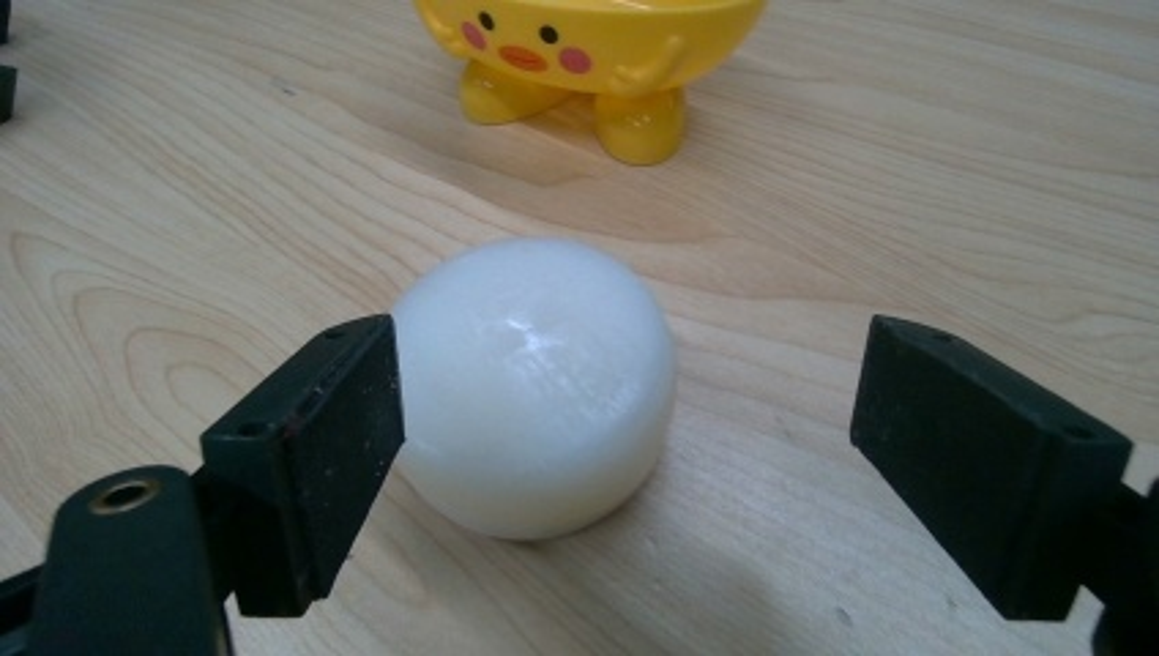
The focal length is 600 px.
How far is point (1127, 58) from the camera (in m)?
0.229
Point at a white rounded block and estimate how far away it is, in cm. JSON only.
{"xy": [537, 381], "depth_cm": 11.8}
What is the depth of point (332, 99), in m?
0.241
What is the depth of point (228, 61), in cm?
26.4
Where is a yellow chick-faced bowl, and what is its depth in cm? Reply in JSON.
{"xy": [589, 53], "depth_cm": 17.0}
